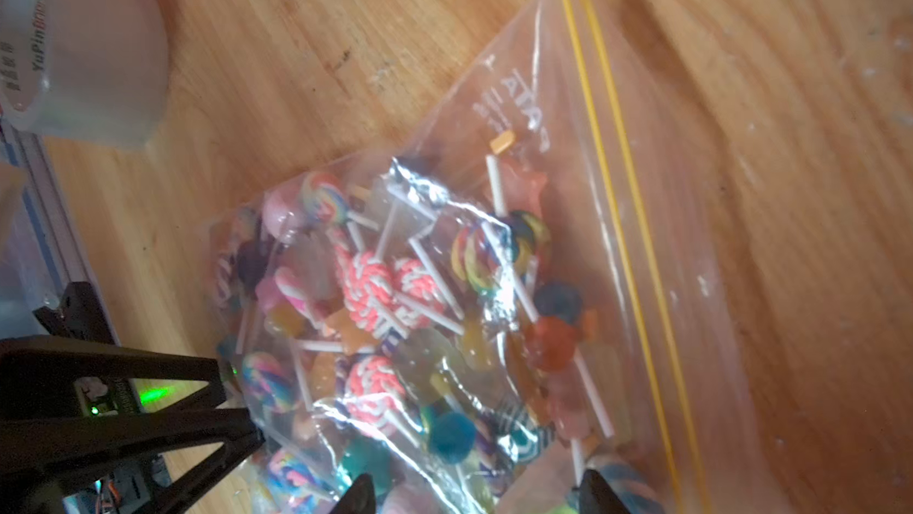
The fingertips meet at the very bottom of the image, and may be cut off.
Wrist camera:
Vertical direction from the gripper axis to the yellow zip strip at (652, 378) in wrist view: Up.
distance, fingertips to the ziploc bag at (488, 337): 1.6 inches.
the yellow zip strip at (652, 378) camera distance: 4.2 inches.
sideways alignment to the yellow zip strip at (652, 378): Right by 2.0 inches.
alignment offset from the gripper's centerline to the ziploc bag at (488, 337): Right by 0.1 inches; up by 0.9 inches.
